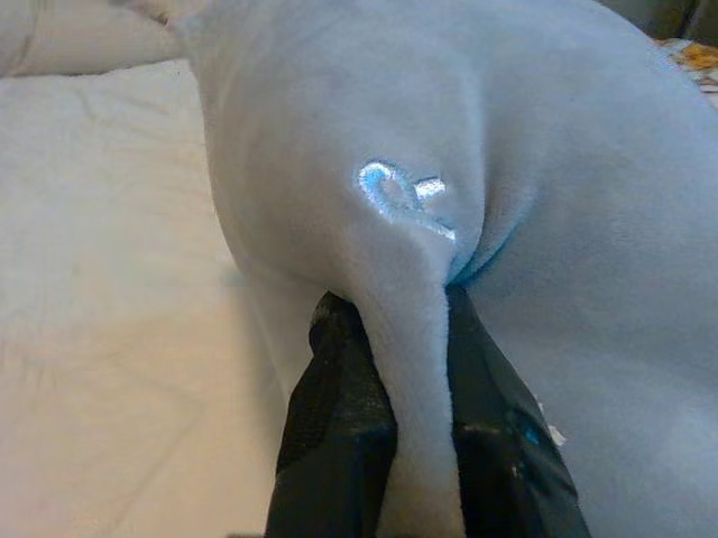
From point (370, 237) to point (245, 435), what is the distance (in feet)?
0.878

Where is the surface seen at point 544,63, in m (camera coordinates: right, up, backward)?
(0.044, 0.050, -0.111)

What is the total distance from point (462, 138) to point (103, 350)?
34.5cm

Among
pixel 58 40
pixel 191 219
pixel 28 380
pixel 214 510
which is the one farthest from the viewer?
pixel 58 40

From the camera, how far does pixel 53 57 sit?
815 mm

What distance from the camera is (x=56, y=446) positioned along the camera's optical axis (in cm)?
28.6

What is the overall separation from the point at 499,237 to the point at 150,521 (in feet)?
0.865

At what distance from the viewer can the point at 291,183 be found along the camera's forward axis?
3.45 inches

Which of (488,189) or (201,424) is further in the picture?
(201,424)

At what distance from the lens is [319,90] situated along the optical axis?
0.097m

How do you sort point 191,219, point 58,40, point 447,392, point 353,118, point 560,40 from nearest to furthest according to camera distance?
point 447,392, point 353,118, point 560,40, point 191,219, point 58,40

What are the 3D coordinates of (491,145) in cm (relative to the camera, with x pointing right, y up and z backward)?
(2.7, 2.6, -9.8)

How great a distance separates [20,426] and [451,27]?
1.130 ft

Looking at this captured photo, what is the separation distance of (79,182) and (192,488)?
0.426 m

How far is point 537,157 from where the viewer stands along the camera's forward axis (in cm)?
9.9

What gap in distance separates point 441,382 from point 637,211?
6.6 centimetres

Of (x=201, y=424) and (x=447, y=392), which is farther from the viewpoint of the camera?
(x=201, y=424)

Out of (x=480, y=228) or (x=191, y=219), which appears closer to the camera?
(x=480, y=228)

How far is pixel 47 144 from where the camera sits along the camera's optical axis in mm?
612

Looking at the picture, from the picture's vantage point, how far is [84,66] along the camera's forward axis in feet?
2.735

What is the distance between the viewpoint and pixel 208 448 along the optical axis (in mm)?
290

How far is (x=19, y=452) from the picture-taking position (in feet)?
0.926

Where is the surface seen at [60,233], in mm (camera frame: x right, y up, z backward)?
(-307, 35, -461)
